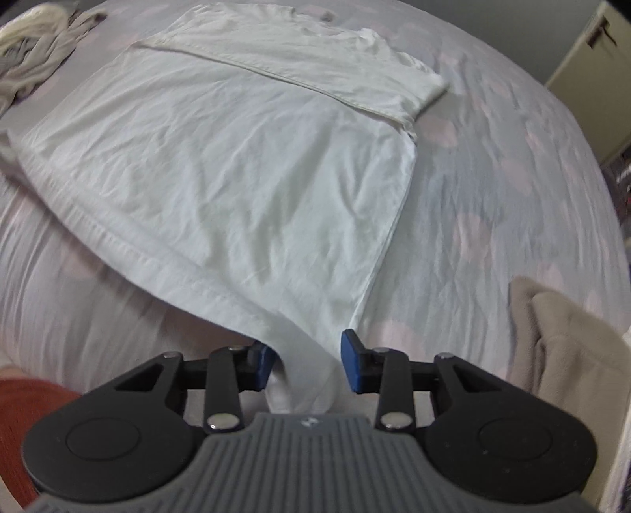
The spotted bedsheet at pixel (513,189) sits 13.5 inches from the camera.
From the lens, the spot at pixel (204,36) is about 14.3 inches away.
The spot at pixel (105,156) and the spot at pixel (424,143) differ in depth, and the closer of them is the spot at pixel (105,156).
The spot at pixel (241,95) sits 13.5 inches from the camera.
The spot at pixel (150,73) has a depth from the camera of 12.9 inches.
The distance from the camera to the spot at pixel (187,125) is 12.1 inches.
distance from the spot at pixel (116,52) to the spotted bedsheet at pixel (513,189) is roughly 27.1 inches
